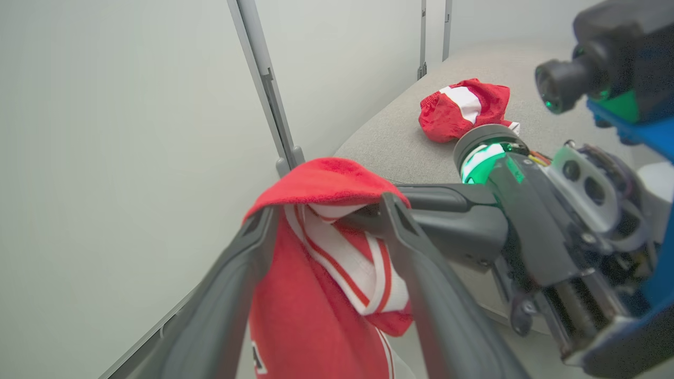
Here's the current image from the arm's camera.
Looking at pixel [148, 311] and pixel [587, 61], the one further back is pixel [148, 311].
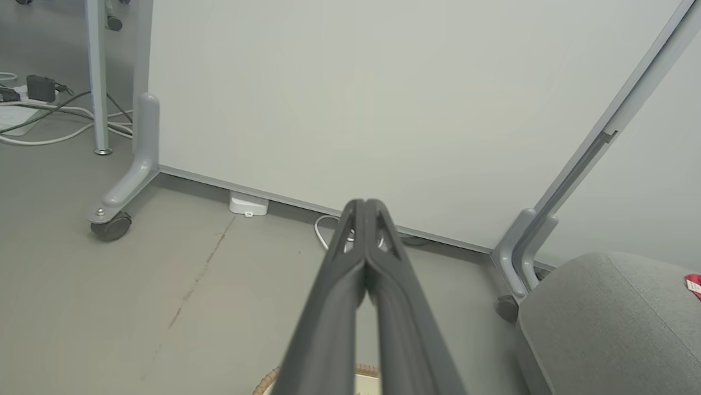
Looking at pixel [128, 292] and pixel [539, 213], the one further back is pixel [539, 213].
